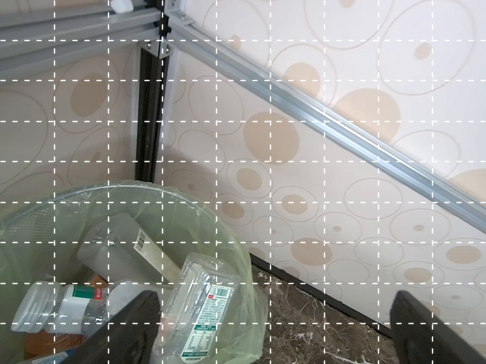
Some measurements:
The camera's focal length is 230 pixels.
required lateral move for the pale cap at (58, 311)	Left
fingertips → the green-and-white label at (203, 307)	18.9 cm
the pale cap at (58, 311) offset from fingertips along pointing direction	9.1 cm
